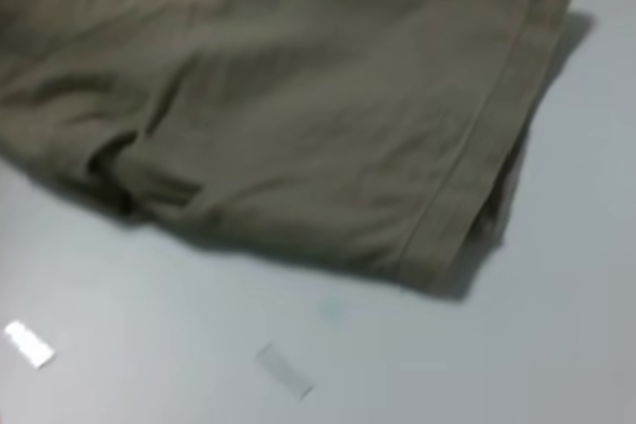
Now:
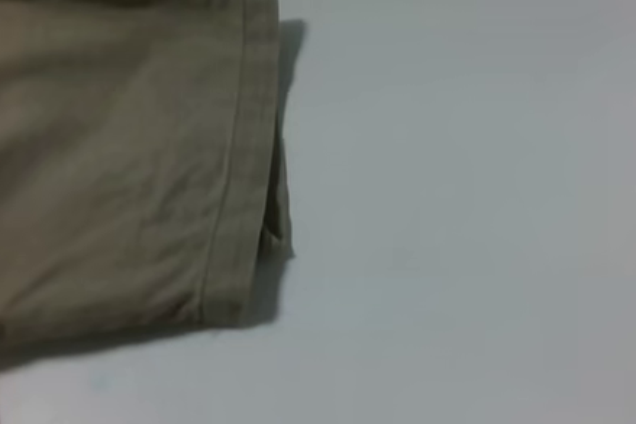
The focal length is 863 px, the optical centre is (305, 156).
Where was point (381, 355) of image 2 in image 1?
[557, 378]
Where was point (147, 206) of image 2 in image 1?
[378, 151]
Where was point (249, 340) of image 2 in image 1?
[432, 313]
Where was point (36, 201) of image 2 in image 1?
[281, 112]
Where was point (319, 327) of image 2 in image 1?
[503, 327]
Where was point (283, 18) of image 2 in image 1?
[573, 7]
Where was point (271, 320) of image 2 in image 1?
[459, 298]
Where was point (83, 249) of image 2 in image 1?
[308, 171]
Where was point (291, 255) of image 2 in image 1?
[500, 244]
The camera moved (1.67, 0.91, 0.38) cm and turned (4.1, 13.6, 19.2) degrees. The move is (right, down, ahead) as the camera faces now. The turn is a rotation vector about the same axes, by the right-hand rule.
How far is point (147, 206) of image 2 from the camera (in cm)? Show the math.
Same point in image 1: (378, 151)
Lens distortion: small
Without the rotation = (378, 151) rotated by (-4.1, -13.6, -19.2) degrees = (180, 223)
Parallax in x = 180 - 147 = 33 px
Pixels from centre = 180 - 305 = -125 px
Depth = (focal length * move right - pixels from centre * move ahead) / parallax = (863 * 1.67 - (-125) * 0.38) / 33 = (1441.21 - (-47.5)) / 33 = 1488.71 / 33 = 45.1 cm
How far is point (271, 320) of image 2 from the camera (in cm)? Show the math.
Same point in image 1: (459, 298)
Lens distortion: small
Without the rotation = (459, 298) rotated by (-4.1, -13.6, -19.2) degrees = (305, 333)
Parallax in x = 305 - 271 = 34 px
Pixels from centre = 305 - 305 = 0 px
Depth = (focal length * move right - pixels from centre * move ahead) / parallax = (863 * 1.67 - 0 * 0.38) / 34 = (1441.21 - 0) / 34 = 1441.21 / 34 = 42.4 cm
